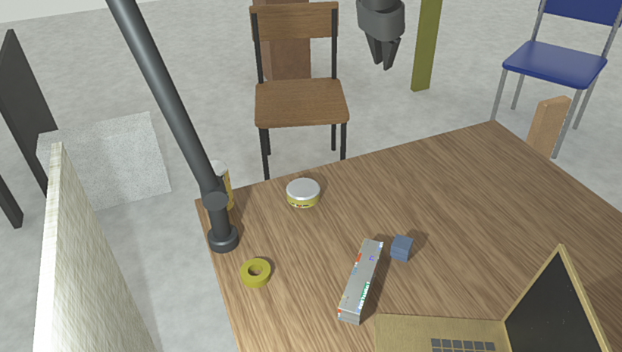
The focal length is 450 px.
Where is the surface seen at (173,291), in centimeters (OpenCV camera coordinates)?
(-57.5, 48.3, 189.8)

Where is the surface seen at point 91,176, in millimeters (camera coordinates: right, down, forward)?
(-1052, 4, 2167)

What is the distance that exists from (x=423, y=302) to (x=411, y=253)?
0.414 feet

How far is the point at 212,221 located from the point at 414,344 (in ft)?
1.552

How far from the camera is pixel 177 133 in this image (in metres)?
0.813

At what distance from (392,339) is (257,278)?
295 millimetres

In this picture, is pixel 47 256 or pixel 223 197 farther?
pixel 223 197

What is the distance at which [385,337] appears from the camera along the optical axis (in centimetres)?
82.9

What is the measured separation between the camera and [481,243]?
1.016 m

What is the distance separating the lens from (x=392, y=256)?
38.88 inches

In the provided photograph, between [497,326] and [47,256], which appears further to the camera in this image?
[497,326]

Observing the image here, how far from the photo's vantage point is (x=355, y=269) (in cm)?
91.9

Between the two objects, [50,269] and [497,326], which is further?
[497,326]

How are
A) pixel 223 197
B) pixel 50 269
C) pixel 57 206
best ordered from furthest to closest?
pixel 223 197 > pixel 57 206 > pixel 50 269

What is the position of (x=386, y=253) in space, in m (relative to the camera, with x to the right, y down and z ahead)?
(0.168, 0.171, 1.001)

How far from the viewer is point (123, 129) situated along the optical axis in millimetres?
2136

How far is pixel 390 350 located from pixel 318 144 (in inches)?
76.79

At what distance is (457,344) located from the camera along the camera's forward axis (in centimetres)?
81.5

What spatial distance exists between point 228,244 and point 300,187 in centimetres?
23.8

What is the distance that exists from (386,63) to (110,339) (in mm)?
770

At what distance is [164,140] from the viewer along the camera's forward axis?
277.3 cm

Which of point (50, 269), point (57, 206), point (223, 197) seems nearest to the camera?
point (50, 269)

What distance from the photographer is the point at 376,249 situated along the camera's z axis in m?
0.960
